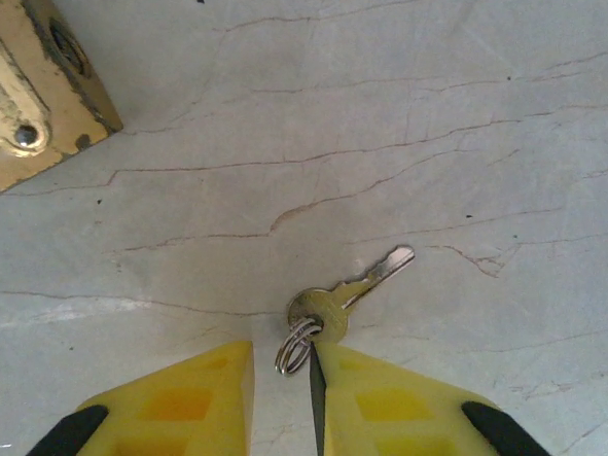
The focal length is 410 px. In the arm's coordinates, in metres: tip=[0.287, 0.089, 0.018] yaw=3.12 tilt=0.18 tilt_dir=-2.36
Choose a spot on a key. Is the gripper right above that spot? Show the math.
Key: pixel (349, 296)
Going straight down, the gripper lands at: (279, 342)
Gap right in the picture ≈ 0.017 m
Gap up in the picture ≈ 0.011 m
Picture right, in the arm's axes = (cos(yaw), sin(yaw)) = (cos(3.12), sin(3.12)) = (-1.000, 0.022)
Picture up, in the arm's axes = (-sin(yaw), cos(yaw)) = (-0.022, -1.000)
Move = gap right · picture right + gap up · picture up = 0.017 · (-1.000, 0.022) + 0.011 · (-0.022, -1.000) = (-0.017, -0.011) m
New position = tip + move = (0.287, 0.089) + (-0.017, -0.011) = (0.270, 0.078) m
Length of the move = √((-0.017)² + (-0.011)²) = 0.02025 m
Lined up (within 0.02 m)? 0.02025 ≥ 0.02, so no
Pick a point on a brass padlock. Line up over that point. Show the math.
Brass padlock: pixel (20, 75)
Going straight down, the gripper lands at: (279, 342)
Gap right in the picture ≈ -0.041 m
Gap up in the picture ≈ 0.063 m
Picture right, in the arm's axes = (cos(yaw), sin(yaw)) = (cos(3.12), sin(3.12)) = (-1.000, 0.022)
Picture up, in the arm's axes = (-sin(yaw), cos(yaw)) = (-0.022, -1.000)
Move = gap right · picture right + gap up · picture up = -0.041 · (-1.000, 0.022) + 0.063 · (-0.022, -1.000) = (0.040, -0.064) m
New position = tip + move = (0.287, 0.089) + (0.040, -0.064) = (0.327, 0.025) m
Length of the move = √(0.040² + (-0.064)²) = 0.075 m
Lined up to begin with (within 0.02 m)? 0.075 ≥ 0.02, so no
